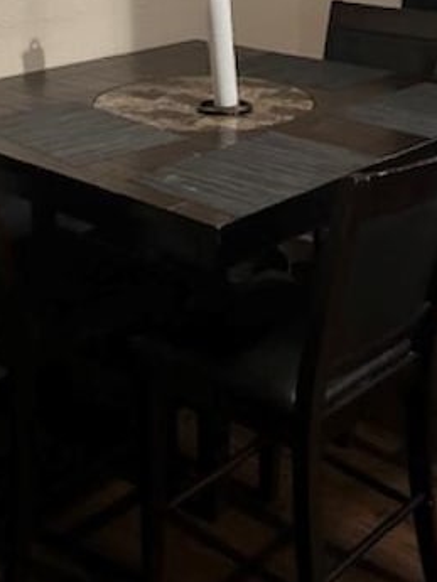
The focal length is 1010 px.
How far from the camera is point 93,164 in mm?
1808

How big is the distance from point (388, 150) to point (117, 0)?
45.7 inches

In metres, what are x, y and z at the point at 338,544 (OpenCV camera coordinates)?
(0.24, 0.51, 2.15)

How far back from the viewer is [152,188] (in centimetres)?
169

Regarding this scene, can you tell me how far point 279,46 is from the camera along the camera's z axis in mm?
3361

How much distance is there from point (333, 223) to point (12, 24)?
4.56ft

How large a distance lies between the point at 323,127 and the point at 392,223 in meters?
0.56

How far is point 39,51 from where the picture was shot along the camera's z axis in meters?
2.58

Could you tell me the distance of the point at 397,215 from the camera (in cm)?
150

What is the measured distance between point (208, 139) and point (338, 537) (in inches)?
34.0

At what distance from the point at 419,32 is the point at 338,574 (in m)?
1.45

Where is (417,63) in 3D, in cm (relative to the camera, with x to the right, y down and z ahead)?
(52, -60, 260)

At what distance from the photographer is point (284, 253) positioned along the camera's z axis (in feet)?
8.75

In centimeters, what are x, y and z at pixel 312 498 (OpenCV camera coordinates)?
(15, 32, 165)

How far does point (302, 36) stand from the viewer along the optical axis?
339 cm

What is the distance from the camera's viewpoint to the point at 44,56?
102 inches

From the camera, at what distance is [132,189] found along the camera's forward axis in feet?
5.52
